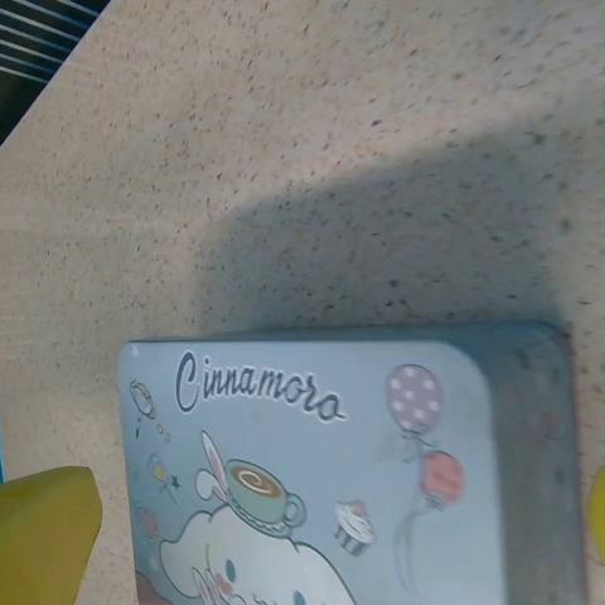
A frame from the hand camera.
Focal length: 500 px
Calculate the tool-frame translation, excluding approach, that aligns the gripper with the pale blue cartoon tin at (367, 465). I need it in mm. 7 millimetres right, 24 millimetres down.
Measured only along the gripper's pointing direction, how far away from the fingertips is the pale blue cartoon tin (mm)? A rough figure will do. 32 millimetres.
